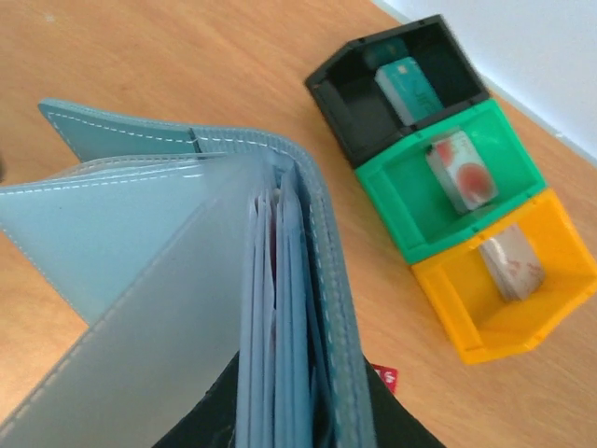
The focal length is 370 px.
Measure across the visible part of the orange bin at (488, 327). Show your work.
Physical size ≈ 12.2 cm
Edge pixels: (483, 230), (544, 338)
Size in pixels = √((544 - 483)² + (338 - 230)²) = 124 px
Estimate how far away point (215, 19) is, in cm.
44.6
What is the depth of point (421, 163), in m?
0.47
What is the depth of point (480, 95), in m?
0.42
